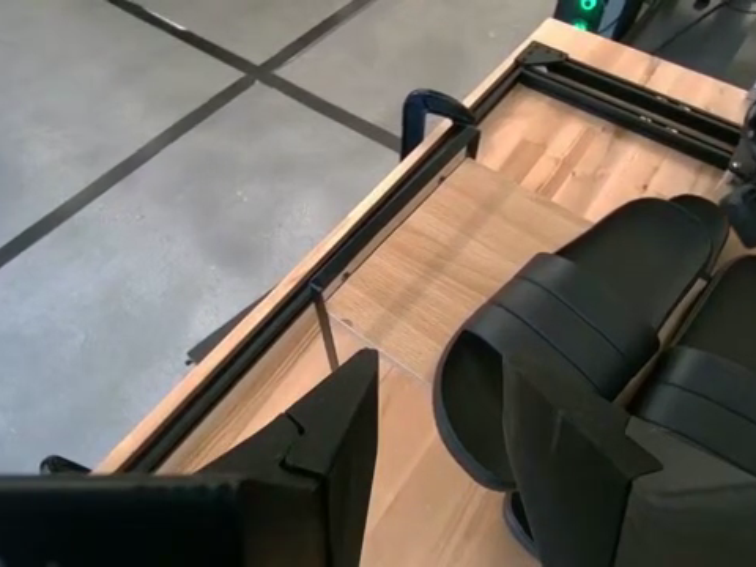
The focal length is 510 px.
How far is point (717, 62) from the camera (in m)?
2.11
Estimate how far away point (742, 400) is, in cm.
26.4
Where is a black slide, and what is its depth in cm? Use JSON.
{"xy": [578, 312], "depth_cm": 30.4}
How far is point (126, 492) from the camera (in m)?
0.03
